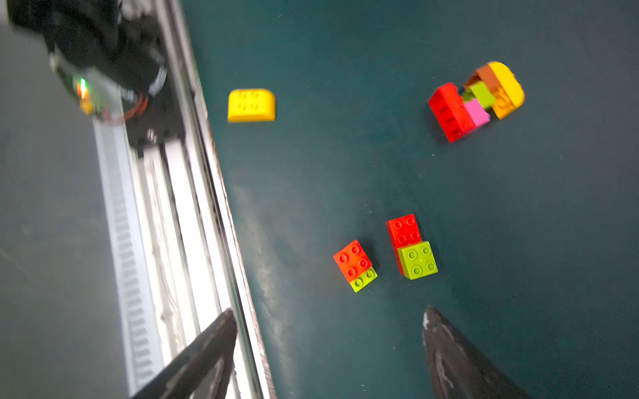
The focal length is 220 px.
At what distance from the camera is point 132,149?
0.305 metres

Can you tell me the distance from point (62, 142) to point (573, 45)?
0.764 meters

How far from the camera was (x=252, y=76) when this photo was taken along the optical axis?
12.98 inches

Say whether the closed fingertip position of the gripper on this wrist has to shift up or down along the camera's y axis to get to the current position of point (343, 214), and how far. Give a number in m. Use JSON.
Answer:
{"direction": "up", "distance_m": 0.029}

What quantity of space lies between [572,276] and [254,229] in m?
0.416

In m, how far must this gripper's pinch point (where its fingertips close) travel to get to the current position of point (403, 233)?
0.205

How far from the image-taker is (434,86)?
0.331 metres

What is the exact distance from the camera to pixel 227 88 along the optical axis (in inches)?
12.84

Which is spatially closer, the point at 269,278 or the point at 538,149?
the point at 269,278

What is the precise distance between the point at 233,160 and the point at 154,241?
137 millimetres

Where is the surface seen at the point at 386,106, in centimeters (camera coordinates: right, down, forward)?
(9.2, -12.1, 32.4)

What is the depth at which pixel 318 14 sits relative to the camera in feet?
1.146

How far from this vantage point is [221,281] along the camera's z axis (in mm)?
280

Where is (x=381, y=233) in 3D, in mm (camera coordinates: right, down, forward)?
(78, 45, 294)

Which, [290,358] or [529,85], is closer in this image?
[290,358]

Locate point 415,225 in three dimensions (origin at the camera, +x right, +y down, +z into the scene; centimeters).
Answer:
(11.5, 3.3, 27.8)

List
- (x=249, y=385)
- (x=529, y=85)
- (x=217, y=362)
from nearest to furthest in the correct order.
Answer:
(x=217, y=362)
(x=249, y=385)
(x=529, y=85)

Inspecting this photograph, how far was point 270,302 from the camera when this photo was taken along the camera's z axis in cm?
27.9

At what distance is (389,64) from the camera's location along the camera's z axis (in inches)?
13.24

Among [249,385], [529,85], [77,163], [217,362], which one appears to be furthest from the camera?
[529,85]

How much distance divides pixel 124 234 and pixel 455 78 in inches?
19.72

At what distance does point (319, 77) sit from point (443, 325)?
0.328 meters

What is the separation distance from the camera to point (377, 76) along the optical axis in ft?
1.091

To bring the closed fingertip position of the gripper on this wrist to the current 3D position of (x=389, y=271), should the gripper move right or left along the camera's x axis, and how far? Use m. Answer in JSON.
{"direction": "right", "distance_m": 0.085}

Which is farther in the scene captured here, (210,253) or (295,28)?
(295,28)

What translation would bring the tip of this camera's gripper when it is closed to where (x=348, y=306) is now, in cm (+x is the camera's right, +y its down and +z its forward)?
(3.1, 7.7, 18.3)

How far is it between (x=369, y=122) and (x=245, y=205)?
0.204 metres
